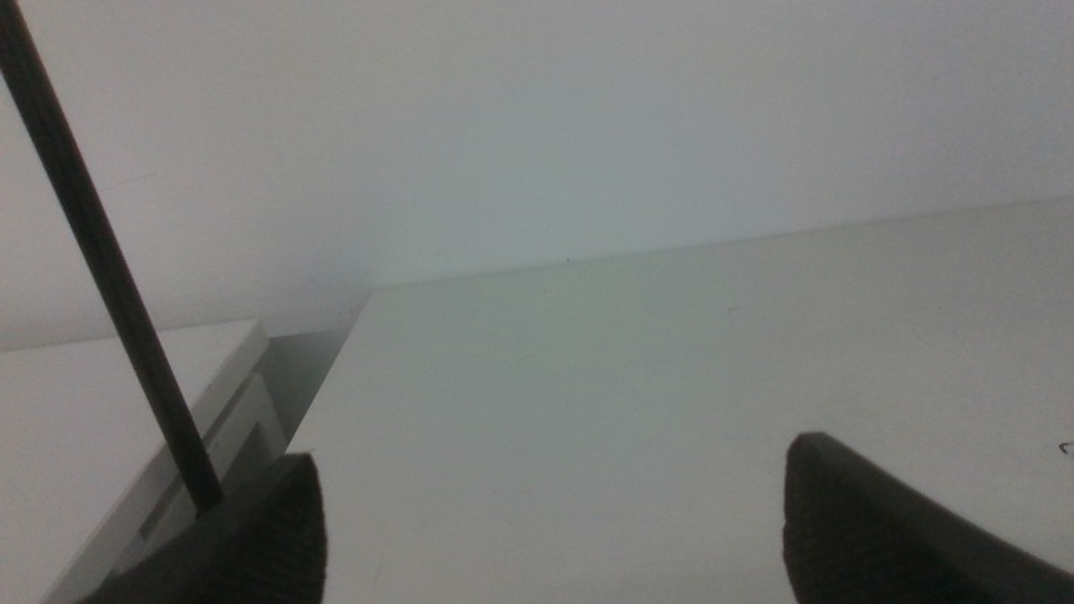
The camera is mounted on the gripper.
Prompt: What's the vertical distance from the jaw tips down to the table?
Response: 17.1 cm

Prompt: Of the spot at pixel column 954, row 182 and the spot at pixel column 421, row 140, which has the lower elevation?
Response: The spot at pixel column 954, row 182

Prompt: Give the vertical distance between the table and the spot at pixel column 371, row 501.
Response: 0.0 cm

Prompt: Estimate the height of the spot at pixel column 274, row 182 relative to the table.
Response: 11.0 cm

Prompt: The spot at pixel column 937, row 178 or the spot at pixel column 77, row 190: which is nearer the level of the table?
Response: The spot at pixel column 937, row 178

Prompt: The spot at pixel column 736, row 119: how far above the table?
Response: 10.3 cm

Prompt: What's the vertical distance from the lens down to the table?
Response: 24.7 cm

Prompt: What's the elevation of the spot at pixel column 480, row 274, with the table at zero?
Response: 0.0 cm

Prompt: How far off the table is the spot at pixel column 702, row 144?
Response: 8.7 cm

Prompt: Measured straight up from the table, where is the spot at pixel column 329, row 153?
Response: 12.7 cm

